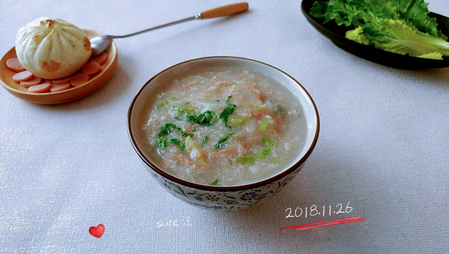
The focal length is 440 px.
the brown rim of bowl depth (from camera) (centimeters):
27
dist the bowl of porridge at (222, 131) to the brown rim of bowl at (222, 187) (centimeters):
6
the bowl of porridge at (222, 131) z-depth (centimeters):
32
